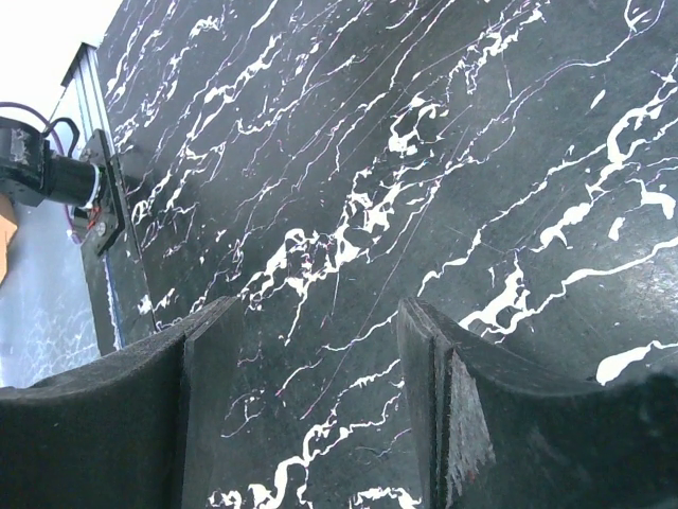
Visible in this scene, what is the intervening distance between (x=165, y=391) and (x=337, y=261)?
21.9 centimetres

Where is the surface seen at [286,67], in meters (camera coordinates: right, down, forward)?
(-0.048, -0.171, 0.371)

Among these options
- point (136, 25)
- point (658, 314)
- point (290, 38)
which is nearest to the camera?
point (658, 314)

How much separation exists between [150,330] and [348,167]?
11.33 inches

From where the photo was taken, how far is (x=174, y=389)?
0.303 ft

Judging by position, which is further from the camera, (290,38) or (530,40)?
(290,38)

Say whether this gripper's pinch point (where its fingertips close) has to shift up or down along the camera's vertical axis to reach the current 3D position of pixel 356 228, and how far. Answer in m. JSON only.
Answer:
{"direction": "up", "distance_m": 0.038}

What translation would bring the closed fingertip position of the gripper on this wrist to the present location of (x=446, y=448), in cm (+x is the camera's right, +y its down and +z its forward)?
(3.4, 2.8, -5.0)

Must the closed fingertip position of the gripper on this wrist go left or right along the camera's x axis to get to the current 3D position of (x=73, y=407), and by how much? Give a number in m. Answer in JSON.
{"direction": "left", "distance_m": 0.029}

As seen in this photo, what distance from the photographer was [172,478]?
0.090 meters

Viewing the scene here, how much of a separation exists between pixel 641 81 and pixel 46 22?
0.823 meters

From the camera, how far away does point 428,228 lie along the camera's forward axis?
0.262 metres

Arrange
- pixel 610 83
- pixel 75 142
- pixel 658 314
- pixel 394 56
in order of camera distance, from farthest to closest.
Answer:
1. pixel 75 142
2. pixel 394 56
3. pixel 610 83
4. pixel 658 314

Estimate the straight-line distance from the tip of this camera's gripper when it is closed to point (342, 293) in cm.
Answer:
14.6

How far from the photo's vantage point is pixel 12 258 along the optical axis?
80.2cm

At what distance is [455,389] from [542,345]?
145 mm

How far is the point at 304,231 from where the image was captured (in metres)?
0.327

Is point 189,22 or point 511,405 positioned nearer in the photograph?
point 511,405

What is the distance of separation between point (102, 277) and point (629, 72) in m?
0.574

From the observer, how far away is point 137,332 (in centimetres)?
46.3

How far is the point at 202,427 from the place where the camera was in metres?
0.110

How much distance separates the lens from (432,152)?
26.8 cm

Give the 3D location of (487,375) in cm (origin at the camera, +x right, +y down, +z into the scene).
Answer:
(2.7, 2.1, 7.5)

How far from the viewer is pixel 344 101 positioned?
0.321 metres

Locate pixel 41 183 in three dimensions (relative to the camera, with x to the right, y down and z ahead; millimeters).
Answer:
(-362, -90, 500)

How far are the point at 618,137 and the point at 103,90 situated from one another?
2.270 ft

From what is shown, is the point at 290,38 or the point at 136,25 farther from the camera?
the point at 136,25
